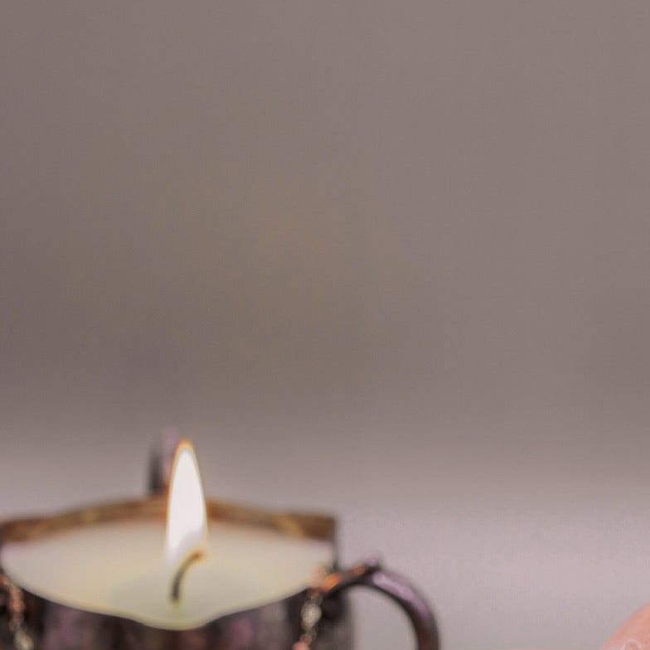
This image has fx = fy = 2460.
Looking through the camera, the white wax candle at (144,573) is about 0.576 m away.
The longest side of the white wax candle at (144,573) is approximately 0.075 m.
